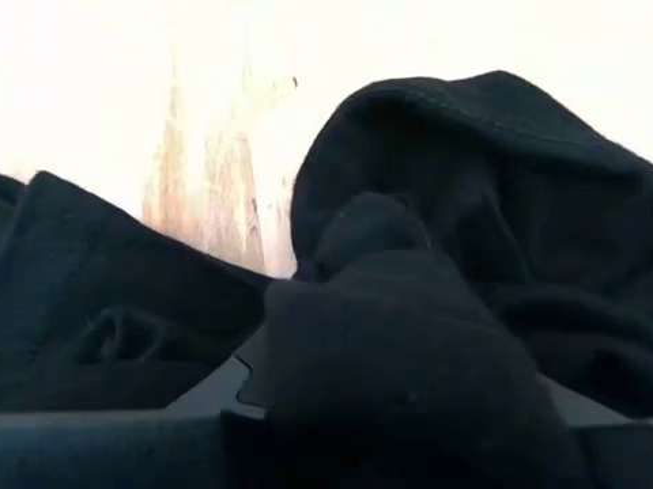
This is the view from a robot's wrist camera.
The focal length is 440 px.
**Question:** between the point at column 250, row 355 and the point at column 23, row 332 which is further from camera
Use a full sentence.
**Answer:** Depth comparison of the point at column 250, row 355 and the point at column 23, row 332: the farther is the point at column 23, row 332.

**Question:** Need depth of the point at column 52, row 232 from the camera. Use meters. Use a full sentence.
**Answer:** From the lens, the point at column 52, row 232 is about 0.137 meters away.

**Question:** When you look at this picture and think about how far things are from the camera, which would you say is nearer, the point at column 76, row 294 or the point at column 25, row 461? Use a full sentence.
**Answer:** Looking at the point at column 76, row 294 and the point at column 25, row 461, what sits nearer the lens is the point at column 25, row 461.

